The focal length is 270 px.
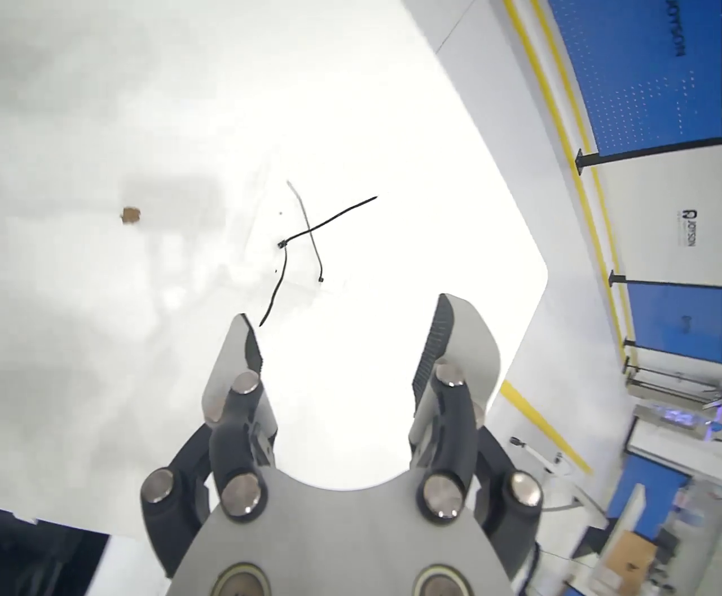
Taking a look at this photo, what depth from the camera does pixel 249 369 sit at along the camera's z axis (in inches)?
3.84

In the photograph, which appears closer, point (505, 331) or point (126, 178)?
point (126, 178)

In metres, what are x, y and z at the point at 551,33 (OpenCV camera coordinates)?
(1.287, -1.682, 1.489)

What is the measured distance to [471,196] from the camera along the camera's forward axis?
393 millimetres

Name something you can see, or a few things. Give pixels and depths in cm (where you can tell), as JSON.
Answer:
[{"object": "zip ties", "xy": [334, 218]}, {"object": "white table", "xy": [394, 141], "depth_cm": 31.0}]

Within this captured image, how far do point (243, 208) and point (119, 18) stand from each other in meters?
0.16

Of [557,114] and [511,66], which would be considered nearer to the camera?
[511,66]

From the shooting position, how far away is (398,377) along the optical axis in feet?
1.20

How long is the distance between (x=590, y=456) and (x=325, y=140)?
4.55 m

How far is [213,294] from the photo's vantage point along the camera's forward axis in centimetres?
23.6

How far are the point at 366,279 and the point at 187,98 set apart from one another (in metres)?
0.23

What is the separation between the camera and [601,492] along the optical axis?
3.43 meters

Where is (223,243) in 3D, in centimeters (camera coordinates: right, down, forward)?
(-10.6, -4.8, 23.5)

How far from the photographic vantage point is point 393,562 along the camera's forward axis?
4.9 centimetres

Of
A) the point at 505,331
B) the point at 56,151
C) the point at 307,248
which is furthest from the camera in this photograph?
the point at 505,331

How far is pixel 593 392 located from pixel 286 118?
394.6 cm

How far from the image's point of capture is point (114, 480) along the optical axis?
21.5 centimetres

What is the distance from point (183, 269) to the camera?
0.22 m
